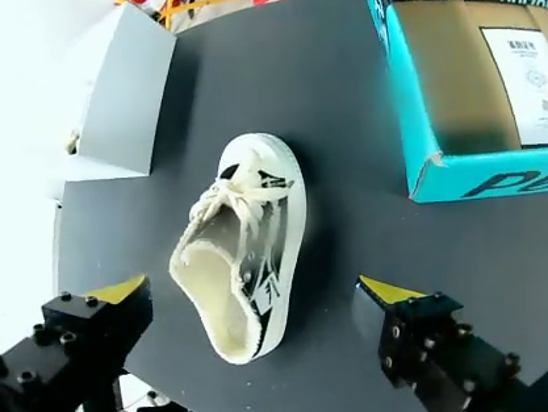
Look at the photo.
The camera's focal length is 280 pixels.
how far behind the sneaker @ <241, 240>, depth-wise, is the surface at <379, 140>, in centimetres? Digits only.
4.8
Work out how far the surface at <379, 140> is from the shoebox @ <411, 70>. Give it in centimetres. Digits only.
15.9
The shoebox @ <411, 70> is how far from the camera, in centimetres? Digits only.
12.8
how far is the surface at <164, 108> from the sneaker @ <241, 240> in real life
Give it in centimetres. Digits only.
32.7
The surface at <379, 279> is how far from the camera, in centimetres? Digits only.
26.6
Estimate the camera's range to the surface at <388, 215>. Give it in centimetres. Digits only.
27.0
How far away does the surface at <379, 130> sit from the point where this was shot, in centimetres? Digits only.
28.3
